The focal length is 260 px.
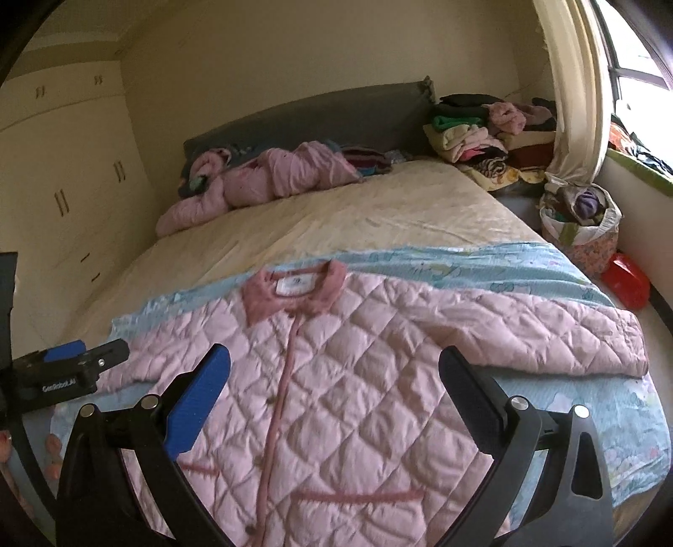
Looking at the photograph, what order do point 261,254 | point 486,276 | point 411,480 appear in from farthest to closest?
point 261,254 > point 486,276 > point 411,480

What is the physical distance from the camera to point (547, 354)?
0.270 metres

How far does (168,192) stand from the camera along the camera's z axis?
2.279 metres

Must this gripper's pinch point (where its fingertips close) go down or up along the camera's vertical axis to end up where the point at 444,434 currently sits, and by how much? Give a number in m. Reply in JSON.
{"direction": "down", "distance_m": 0.142}

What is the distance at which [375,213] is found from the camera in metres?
0.920

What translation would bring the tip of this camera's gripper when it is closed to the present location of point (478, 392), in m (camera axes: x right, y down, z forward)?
(0.047, 0.002, -0.058)

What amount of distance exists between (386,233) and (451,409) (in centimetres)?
59.1

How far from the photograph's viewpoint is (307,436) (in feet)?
0.904

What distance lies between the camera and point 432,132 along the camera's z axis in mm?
1503

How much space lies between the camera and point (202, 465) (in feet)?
0.794

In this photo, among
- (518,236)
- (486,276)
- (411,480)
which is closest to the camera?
(411,480)

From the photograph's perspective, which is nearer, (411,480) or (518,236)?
(411,480)

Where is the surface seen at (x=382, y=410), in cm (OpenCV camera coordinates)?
(6.0, 16.8, 28.9)

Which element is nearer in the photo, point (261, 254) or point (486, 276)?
point (486, 276)

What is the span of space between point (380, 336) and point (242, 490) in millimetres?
308

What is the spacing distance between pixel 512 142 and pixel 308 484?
1.779 m

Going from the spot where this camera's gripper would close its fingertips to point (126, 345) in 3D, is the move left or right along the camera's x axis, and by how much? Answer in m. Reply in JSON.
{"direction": "left", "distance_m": 0.171}

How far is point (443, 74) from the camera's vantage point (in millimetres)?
1527

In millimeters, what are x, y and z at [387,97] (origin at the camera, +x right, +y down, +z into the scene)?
(395, -1347, 1582)

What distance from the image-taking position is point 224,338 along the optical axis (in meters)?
0.481

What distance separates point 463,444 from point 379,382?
14.7 centimetres

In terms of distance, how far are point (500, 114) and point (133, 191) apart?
10.610 feet

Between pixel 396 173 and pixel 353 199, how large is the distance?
1.439 ft

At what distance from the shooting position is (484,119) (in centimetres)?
120.3

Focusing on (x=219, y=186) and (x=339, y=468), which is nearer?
(x=339, y=468)

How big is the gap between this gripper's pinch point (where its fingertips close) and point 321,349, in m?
0.300

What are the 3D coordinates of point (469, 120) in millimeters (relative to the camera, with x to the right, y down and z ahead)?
(826, -960, 1224)
